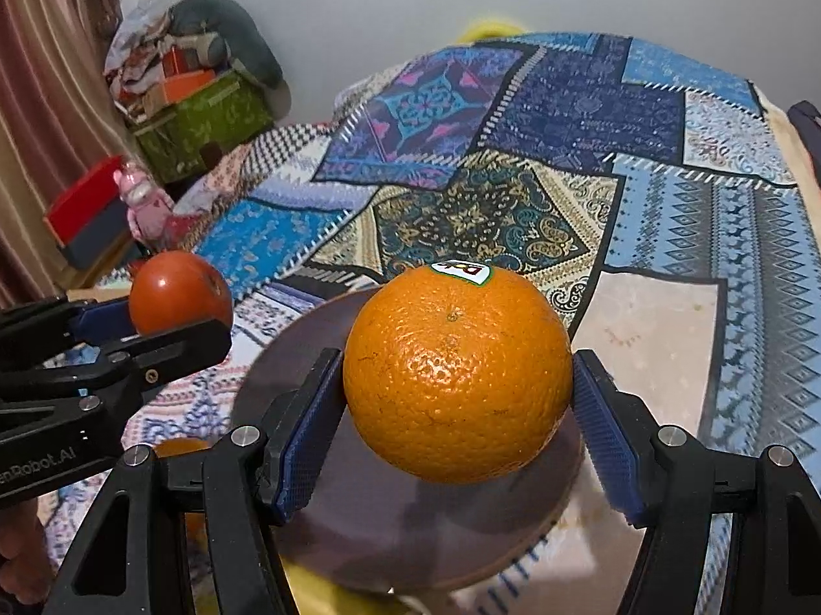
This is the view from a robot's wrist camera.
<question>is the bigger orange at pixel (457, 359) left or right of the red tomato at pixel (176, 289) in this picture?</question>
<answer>Right.</answer>
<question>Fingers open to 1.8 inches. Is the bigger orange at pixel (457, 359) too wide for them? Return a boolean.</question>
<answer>True</answer>
